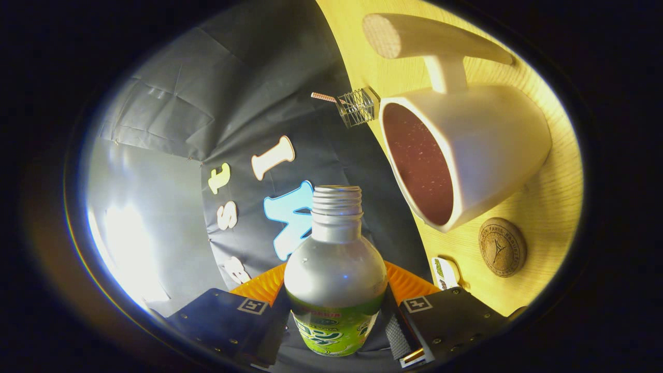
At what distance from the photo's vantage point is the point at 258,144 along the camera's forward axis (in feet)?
2.962

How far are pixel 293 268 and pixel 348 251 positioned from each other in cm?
3.4

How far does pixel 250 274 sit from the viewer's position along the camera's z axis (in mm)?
774

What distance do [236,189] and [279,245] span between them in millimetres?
499

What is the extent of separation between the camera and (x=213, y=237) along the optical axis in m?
0.968

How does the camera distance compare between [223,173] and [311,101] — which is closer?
[311,101]

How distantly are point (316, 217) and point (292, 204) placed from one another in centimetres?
66.6

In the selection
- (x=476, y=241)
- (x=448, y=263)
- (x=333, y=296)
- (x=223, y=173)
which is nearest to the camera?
(x=333, y=296)

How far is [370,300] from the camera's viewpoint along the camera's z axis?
0.077m

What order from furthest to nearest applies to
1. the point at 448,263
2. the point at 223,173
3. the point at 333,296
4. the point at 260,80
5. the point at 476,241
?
the point at 223,173 → the point at 260,80 → the point at 448,263 → the point at 476,241 → the point at 333,296

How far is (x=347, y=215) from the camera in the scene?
0.288 ft

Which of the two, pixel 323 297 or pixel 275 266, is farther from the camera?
pixel 275 266

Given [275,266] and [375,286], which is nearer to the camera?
[375,286]

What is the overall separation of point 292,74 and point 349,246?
91.5 centimetres

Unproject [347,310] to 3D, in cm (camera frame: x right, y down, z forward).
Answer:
(0.6, 7.4, 7.2)

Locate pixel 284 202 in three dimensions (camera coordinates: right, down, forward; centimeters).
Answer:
(-23.9, 4.8, 75.0)

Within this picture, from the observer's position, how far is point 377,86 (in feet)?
0.945

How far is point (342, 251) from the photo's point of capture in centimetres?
8.5

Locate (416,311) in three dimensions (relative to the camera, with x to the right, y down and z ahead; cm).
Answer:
(3.8, 6.5, 5.4)

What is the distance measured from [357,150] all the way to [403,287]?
2.129 feet

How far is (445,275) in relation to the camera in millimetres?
248

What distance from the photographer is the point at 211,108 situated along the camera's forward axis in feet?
2.262

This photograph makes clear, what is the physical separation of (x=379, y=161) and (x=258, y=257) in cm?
78.7
